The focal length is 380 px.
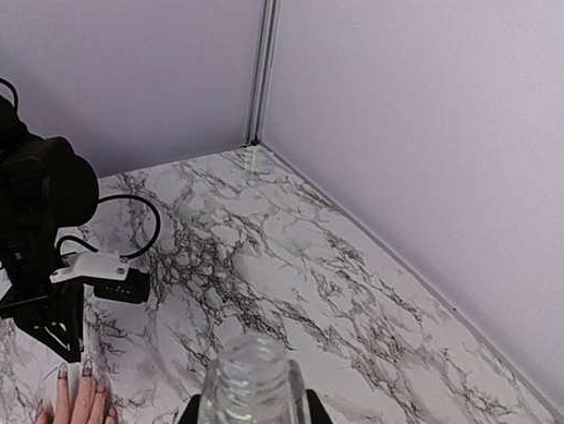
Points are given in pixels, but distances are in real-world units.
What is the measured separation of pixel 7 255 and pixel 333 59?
662 mm

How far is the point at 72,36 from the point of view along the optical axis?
58.5 centimetres

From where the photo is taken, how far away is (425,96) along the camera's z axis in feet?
1.88

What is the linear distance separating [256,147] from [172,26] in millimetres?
362

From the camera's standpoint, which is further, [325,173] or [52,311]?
[325,173]

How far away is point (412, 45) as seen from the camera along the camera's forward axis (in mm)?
565

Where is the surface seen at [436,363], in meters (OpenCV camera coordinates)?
(0.230, 0.219, 0.491)

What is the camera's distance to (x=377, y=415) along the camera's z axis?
415 millimetres

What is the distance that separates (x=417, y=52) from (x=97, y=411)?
68.1 centimetres

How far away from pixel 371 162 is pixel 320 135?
147 millimetres

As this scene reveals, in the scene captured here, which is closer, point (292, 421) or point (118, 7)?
point (292, 421)

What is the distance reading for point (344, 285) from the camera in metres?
0.59

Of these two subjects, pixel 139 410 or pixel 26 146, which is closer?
pixel 26 146

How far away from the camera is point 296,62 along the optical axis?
798mm

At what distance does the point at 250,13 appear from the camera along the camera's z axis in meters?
0.79

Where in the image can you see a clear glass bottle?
(255, 402)

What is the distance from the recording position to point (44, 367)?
374 mm

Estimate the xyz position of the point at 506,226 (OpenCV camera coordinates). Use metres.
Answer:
(0.344, 0.020, 0.505)
